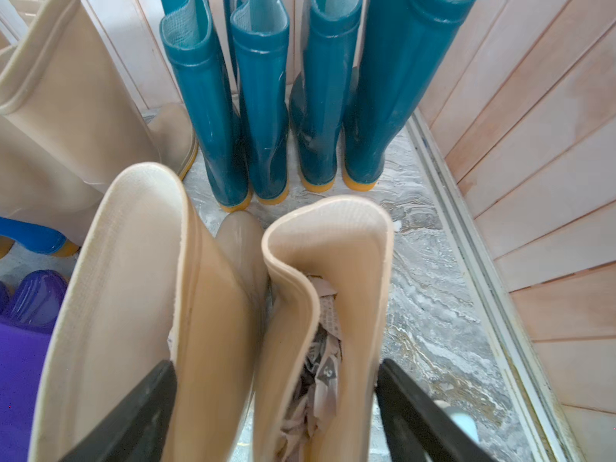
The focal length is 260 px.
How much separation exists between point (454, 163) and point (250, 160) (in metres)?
0.380

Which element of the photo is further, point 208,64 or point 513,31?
point 513,31

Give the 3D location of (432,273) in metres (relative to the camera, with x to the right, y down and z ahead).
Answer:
(0.176, 0.058, 0.399)

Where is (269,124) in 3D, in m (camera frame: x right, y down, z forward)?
(-0.040, -0.100, 0.255)

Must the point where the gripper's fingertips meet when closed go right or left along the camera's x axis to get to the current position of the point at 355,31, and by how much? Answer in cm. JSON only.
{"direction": "right", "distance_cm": 4.6}

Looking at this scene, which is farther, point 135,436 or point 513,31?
point 513,31

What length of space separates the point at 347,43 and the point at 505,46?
300 millimetres

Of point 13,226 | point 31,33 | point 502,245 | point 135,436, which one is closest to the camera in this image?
point 135,436

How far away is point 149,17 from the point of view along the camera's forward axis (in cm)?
40.5

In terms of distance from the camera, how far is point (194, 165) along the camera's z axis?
0.458 metres

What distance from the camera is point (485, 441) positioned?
0.217ft

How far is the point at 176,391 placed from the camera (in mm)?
91

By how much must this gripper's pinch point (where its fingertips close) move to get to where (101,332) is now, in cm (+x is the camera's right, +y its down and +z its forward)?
(-9.9, 0.1, 3.0)

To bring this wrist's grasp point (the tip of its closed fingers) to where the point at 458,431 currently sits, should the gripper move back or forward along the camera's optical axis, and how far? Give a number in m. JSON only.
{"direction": "back", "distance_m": 0.023}

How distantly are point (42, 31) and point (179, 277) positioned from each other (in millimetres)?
251

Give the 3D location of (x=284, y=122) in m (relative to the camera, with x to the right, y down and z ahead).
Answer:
(-0.027, -0.108, 0.272)

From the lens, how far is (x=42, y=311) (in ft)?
1.024

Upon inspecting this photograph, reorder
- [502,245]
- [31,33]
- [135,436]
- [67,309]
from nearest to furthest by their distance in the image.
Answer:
[135,436] < [67,309] < [31,33] < [502,245]

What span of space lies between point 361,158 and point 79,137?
1.068 feet

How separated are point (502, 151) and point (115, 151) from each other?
51.3 cm

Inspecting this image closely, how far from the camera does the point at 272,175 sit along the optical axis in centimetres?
35.4

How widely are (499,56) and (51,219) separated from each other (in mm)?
626

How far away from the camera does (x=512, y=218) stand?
0.410 meters

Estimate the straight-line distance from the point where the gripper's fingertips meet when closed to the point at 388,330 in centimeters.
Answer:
30.5

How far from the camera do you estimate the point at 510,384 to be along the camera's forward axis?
14.14 inches

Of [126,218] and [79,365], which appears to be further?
[126,218]

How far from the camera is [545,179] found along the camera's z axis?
0.357 metres
